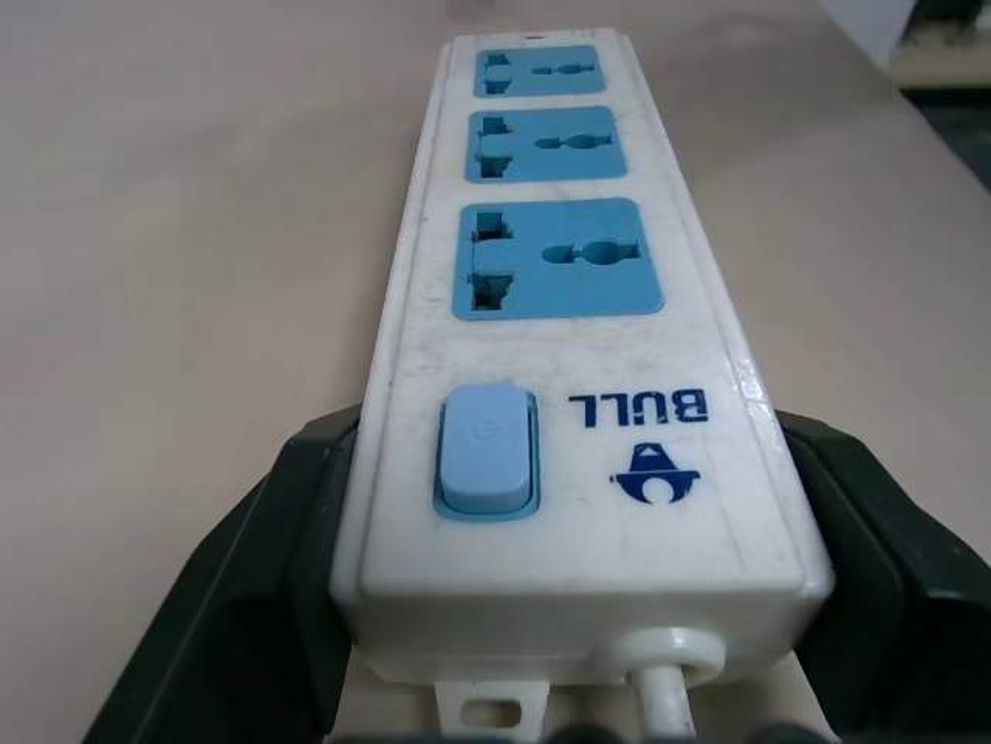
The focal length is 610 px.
> Find the true width of the blue button. Give it in mm. Just the number.
10
